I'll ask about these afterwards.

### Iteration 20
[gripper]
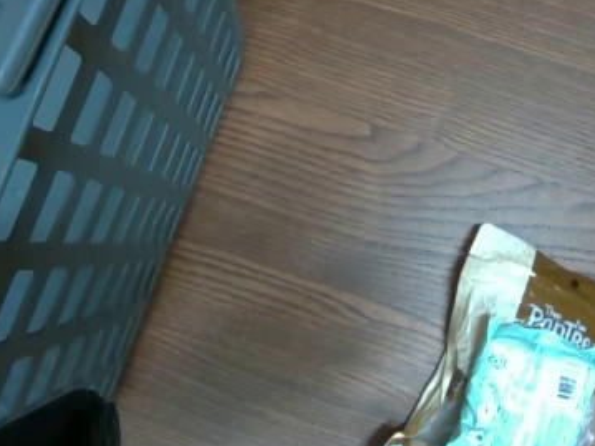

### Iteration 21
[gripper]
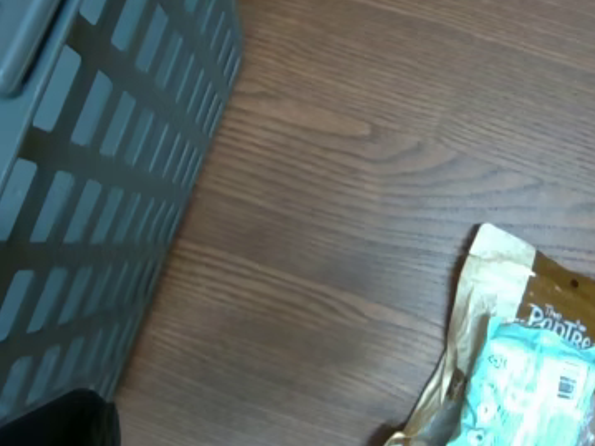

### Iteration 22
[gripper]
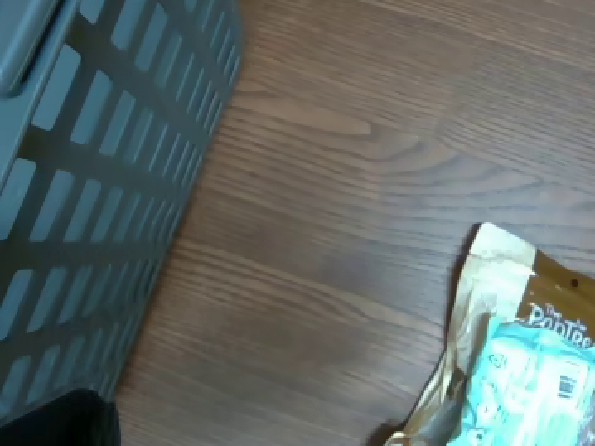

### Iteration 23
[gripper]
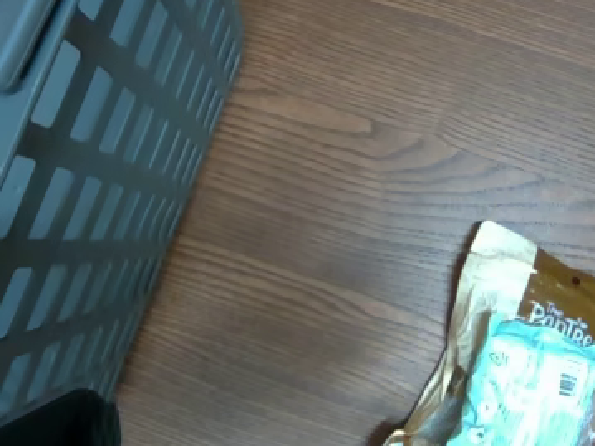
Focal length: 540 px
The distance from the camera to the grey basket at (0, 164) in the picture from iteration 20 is 15.3 cm.
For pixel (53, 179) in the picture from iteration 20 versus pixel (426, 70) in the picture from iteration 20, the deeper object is pixel (426, 70) in the picture from iteration 20.
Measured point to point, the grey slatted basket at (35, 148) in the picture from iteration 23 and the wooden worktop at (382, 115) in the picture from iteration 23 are 26.5 cm apart.
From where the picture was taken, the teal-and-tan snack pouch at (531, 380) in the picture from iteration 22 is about 31.9 cm away.
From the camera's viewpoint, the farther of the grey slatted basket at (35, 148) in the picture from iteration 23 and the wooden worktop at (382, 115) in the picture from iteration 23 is the wooden worktop.
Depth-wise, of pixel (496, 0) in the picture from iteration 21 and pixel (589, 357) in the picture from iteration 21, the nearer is pixel (589, 357) in the picture from iteration 21.
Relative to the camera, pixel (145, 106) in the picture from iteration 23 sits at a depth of 25.5 cm.
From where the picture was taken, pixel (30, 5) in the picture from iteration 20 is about 14.2 cm away.
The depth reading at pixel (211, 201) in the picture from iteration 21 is 40.8 cm.
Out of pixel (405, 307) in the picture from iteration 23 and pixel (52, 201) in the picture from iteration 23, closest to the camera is pixel (52, 201) in the picture from iteration 23.
